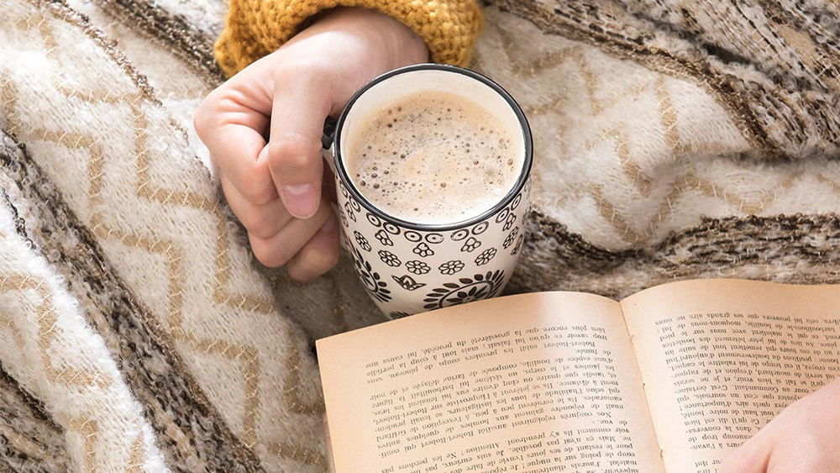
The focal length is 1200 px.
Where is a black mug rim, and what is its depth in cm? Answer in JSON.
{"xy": [433, 226], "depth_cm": 49.4}
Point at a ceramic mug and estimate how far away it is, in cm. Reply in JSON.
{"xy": [430, 248], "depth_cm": 50.5}
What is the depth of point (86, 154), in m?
0.562
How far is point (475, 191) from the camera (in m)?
0.519
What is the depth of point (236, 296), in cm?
56.4
